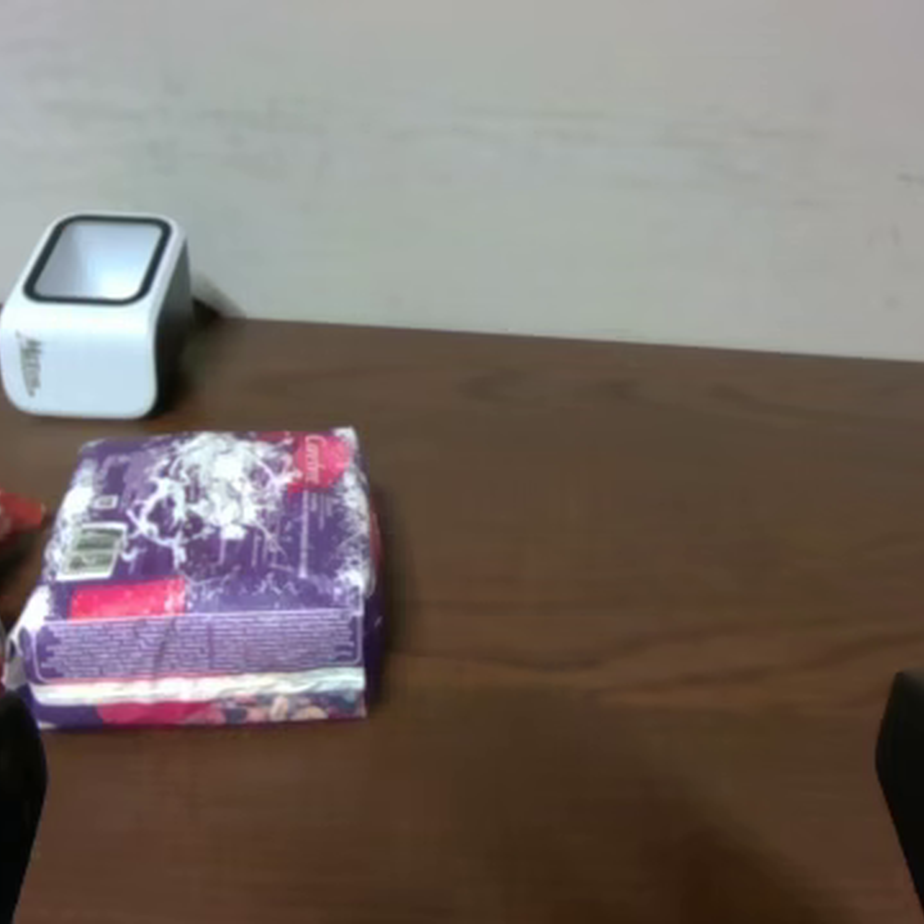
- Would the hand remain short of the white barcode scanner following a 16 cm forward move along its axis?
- Yes
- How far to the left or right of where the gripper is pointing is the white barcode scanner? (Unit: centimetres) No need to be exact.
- Just about 19 cm to the left.
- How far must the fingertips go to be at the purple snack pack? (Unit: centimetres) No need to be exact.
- I'd put it at 19 cm.
